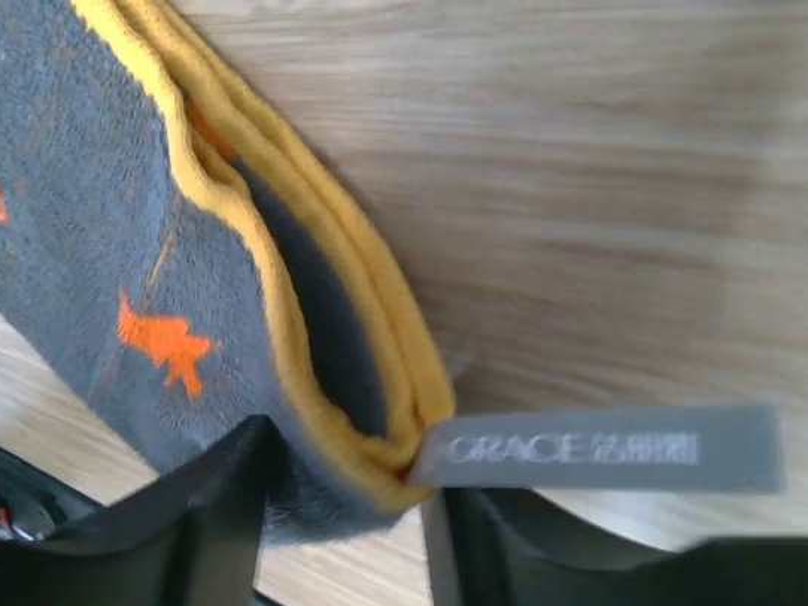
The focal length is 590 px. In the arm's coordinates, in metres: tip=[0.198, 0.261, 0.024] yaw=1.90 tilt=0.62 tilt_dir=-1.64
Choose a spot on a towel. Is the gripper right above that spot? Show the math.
Towel: at (76, 160)
Where the gripper would land: (341, 428)
Offset right in the picture ≈ -0.079 m
Offset up in the picture ≈ 0.054 m
Picture right, in the arm's axes = (cos(yaw), sin(yaw)) = (cos(1.90), sin(1.90)) = (-0.323, 0.946)
Picture up, in the arm's axes = (-sin(yaw), cos(yaw)) = (-0.946, -0.323)
Move = offset right · picture right + offset up · picture up = -0.079 · (-0.323, 0.946) + 0.054 · (-0.946, -0.323) = (-0.026, -0.092) m
Target = tip + move = (0.198, 0.261) + (-0.026, -0.092) = (0.172, 0.169) m
Distance to move = √((-0.026)² + (-0.092)²) = 0.096 m
Lined up (within 0.02 m)? 0.096 ≥ 0.02, so no
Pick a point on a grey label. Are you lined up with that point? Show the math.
Grey label: at (719, 448)
Where the gripper would land: (341, 428)
Offset right in the picture ≈ 0.072 m
Offset up in the picture ≈ 0.050 m (measured parallel to the ground, though from here the point appears below the landing spot)
Picture right, in the arm's axes = (cos(yaw), sin(yaw)) = (cos(1.90), sin(1.90)) = (-0.323, 0.946)
Picture up, in the arm's axes = (-sin(yaw), cos(yaw)) = (-0.946, -0.323)
Move = offset right · picture right + offset up · picture up = 0.072 · (-0.323, 0.946) + 0.050 · (-0.946, -0.323) = (-0.071, 0.052) m
Target = tip + move = (0.198, 0.261) + (-0.071, 0.052) = (0.127, 0.313) m
Distance to move = √((-0.071)² + 0.052²) = 0.088 m
Lined up (within 0.02 m)? 0.088 ≥ 0.02, so no
